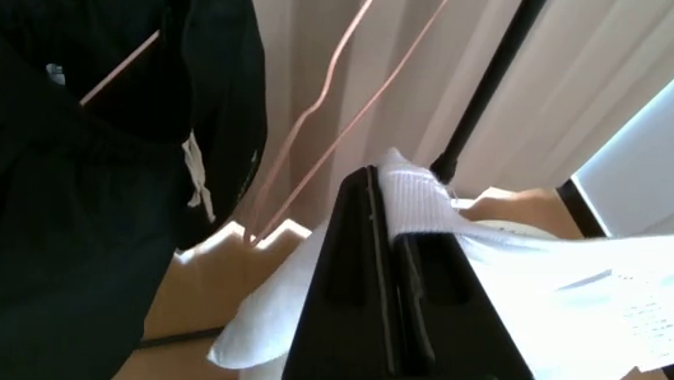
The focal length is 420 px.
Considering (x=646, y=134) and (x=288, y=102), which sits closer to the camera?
(x=288, y=102)

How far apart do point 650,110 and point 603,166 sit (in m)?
0.252

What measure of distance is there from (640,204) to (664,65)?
1.564 feet

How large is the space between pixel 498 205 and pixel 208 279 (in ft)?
3.473

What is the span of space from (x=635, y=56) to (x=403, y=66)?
616mm

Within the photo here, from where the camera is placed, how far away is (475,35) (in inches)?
34.97

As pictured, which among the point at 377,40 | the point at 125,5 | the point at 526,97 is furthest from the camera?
the point at 526,97

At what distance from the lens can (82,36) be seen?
35.5 cm

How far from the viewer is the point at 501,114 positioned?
3.699 ft

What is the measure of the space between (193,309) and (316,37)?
867 millimetres

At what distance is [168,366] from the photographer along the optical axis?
3.749 ft

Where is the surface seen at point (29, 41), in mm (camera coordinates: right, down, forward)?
(-237, -115, 328)

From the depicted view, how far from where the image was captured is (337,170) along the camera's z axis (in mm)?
1190

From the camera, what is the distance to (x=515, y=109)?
1.119 meters

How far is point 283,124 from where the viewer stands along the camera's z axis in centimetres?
101.6

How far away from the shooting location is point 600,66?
1034 millimetres

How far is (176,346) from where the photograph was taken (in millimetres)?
1175

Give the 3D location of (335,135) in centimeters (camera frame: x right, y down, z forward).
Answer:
(-0.1, -14.0, 107.0)

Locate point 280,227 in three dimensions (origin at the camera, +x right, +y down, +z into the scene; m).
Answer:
(-0.182, 0.122, 1.380)

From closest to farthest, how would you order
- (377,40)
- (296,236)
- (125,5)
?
(125,5)
(377,40)
(296,236)

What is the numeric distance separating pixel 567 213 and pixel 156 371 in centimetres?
150.3

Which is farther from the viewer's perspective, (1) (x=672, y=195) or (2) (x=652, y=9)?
(1) (x=672, y=195)
